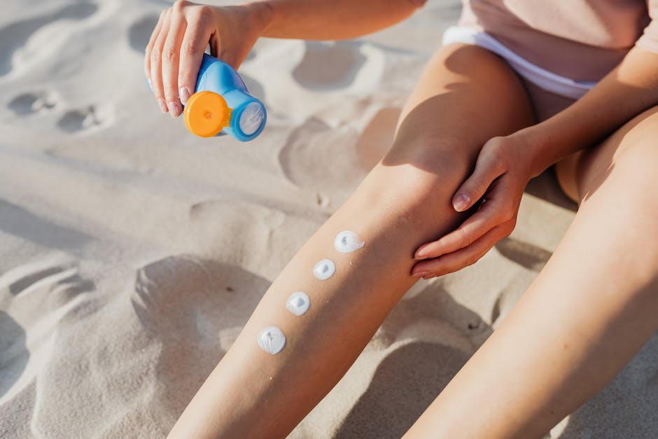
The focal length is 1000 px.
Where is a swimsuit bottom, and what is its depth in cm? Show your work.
Pixel: (519, 62)
Edge pixels: (448, 29), (582, 94)
Size in pixels = √((582 - 448)² + (94 - 29)²) = 149 px
Physical size ≈ 19.8 cm
Distance = focal length · physical size / size in pixels = 1000 · 19.8 / 149 = 132.9 cm
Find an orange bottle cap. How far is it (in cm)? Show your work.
Pixel: (206, 114)
Edge pixels: (183, 117), (231, 110)
Size in pixels = √((231 - 183)² + (117 - 110)²) = 49 px
Physical size ≈ 5.0 cm
Distance = focal length · physical size / size in pixels = 1000 · 5.0 / 49 = 102.0 cm
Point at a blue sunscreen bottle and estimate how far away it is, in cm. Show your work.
Pixel: (222, 104)
Edge pixels: (198, 75), (253, 138)
Size in pixels = √((253 - 198)² + (138 - 75)²) = 84 px
Physical size ≈ 8.7 cm
Distance = focal length · physical size / size in pixels = 1000 · 8.7 / 84 = 103.6 cm
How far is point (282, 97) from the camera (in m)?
1.666
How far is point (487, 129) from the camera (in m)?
1.221
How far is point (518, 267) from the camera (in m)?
1.344
